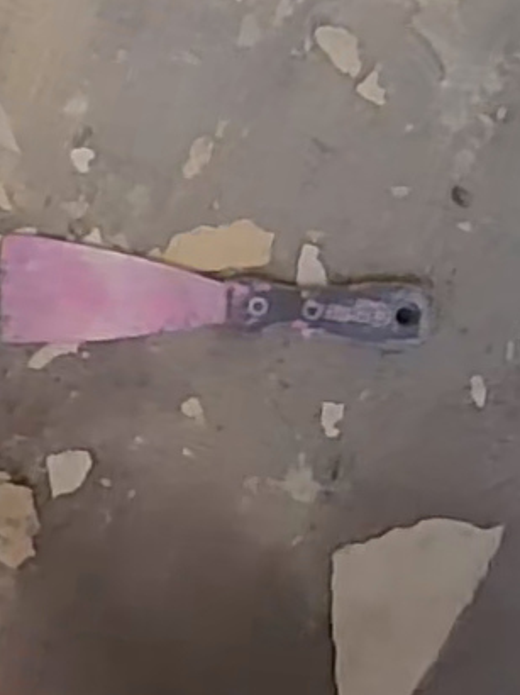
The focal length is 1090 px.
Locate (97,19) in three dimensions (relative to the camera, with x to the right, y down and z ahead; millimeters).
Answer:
(-76, -153, 502)

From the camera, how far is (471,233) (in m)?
0.535

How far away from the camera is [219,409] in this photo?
0.518 meters

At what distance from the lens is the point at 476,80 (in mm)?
532

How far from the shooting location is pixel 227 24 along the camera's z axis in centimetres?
51.1

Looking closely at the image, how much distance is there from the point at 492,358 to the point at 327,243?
0.328ft

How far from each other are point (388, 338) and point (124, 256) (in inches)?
5.14

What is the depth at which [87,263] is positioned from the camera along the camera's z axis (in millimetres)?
500

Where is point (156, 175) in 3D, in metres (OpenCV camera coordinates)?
(-0.049, -0.081, 0.510)

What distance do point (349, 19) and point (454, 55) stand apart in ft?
0.178

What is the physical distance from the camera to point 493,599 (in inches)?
21.78

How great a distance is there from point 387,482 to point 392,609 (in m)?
0.062

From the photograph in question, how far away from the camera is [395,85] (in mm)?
525

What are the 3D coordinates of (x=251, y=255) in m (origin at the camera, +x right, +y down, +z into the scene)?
(-0.004, -0.044, 0.516)

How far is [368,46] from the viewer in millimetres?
523

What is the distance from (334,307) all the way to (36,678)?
219 millimetres

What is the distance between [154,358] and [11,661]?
0.503ft

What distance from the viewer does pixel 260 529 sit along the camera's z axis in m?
0.524

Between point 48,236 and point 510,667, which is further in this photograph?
point 510,667
